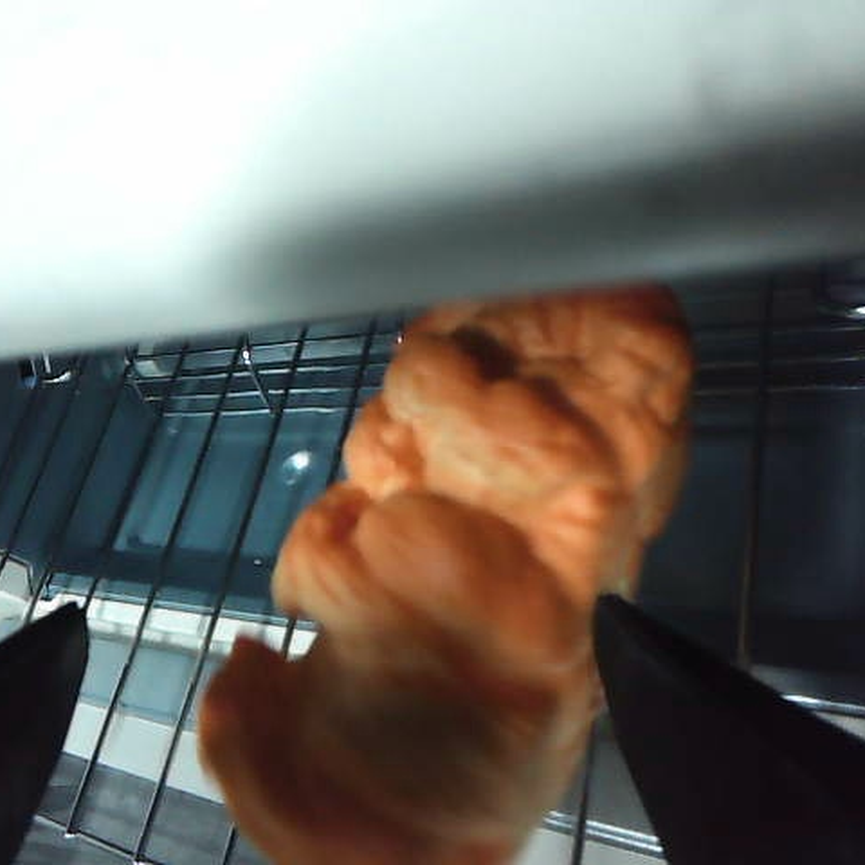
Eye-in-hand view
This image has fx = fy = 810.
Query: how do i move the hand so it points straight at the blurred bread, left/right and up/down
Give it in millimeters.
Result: 19 right and 8 up
